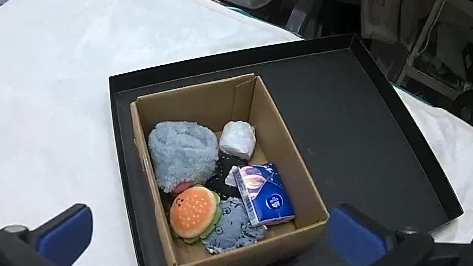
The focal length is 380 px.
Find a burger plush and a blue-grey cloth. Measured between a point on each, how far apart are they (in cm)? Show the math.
Burger plush: at (193, 213), depth ≈ 39.4 cm
Blue-grey cloth: at (235, 228), depth ≈ 40.3 cm
Offset in the image plane ≈ 5.0 cm
Depth offset = 40.3 - 39.4 = 0.9 cm
Total distance = √(offset in the image plane² + depth offset²) = √(5.0² + 0.9²) = 5.1 cm
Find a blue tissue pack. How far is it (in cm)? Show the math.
Location: (264, 191)
Edges: (251, 166), (275, 224)
Span in pixels = √((275 - 251)² + (224 - 166)²) = 63 px
Physical span ≈ 7.3 cm
Depth = focal length · physical span / span in pixels = 380 · 7.3 / 63 = 44.0 cm
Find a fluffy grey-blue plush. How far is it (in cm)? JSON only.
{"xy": [182, 151], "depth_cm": 40.6}
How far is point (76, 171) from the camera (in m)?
0.478
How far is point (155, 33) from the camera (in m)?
0.649
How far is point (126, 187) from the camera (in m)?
0.447
